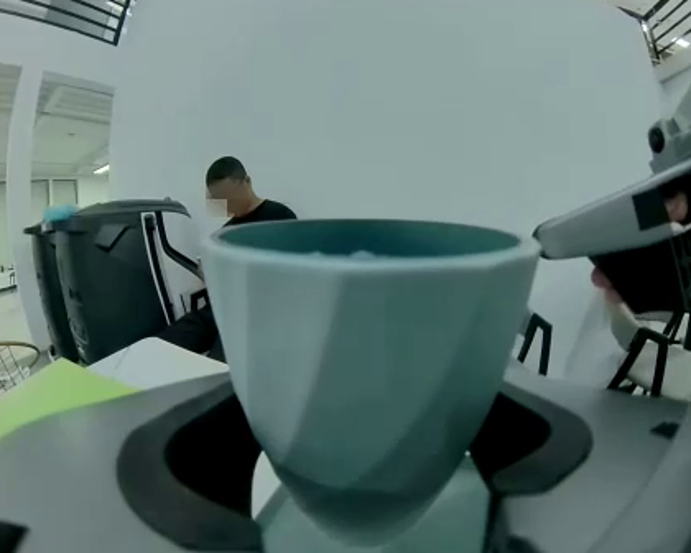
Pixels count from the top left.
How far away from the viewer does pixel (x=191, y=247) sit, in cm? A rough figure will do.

125 cm from the camera.

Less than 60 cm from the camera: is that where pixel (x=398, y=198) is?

nope

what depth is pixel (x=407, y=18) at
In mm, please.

About 760 mm from the camera.

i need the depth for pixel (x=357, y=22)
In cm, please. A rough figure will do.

Roughly 83 cm.

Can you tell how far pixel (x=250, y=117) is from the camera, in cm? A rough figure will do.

Close to 114 cm.

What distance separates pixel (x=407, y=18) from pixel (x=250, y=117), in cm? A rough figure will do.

Roughly 94 cm.

